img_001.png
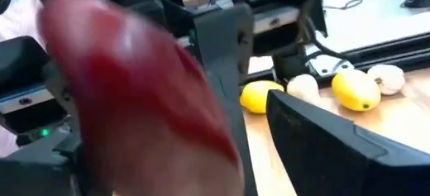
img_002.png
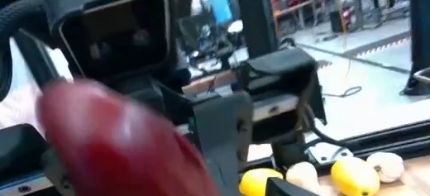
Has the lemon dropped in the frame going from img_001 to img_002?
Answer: yes
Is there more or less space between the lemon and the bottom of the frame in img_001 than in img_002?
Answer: more
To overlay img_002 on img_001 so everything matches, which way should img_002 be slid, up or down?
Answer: up
